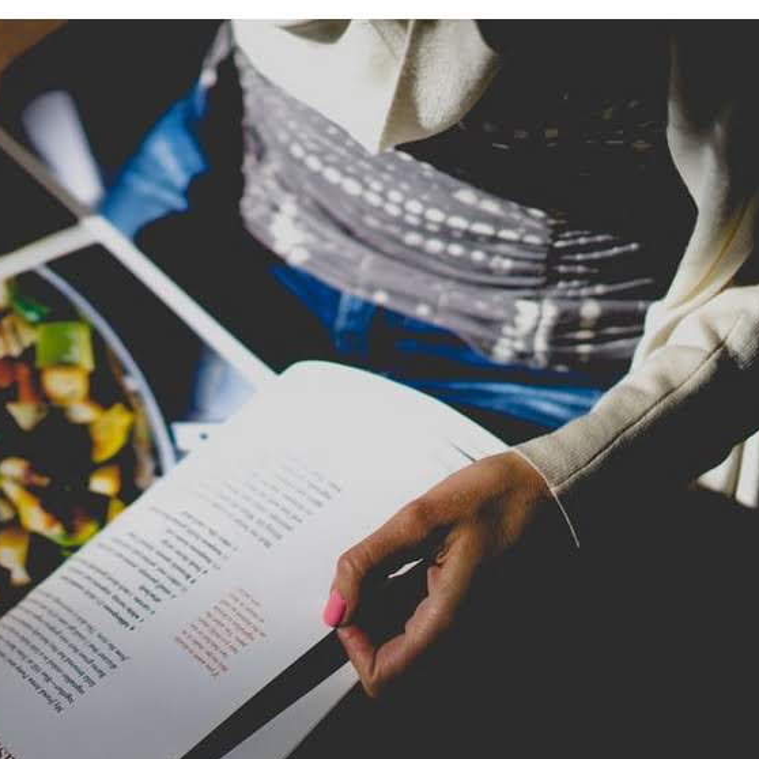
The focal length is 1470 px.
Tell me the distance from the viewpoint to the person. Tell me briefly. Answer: Somewhere near 0.801m.
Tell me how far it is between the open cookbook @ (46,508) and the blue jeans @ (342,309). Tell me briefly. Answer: Around 0.204m.
